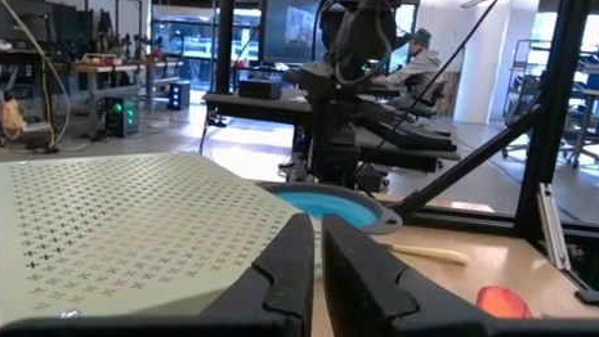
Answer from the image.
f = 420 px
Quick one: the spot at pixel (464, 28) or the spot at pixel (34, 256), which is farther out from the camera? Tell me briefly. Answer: The spot at pixel (464, 28) is farther.
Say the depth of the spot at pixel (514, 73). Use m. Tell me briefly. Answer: It's about 5.48 metres away.
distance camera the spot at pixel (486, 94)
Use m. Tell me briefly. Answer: The spot at pixel (486, 94) sits about 5.60 metres away.
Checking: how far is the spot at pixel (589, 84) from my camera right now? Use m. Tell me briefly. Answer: The spot at pixel (589, 84) sits about 5.04 metres away.
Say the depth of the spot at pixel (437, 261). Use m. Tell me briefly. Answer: About 0.66 metres.
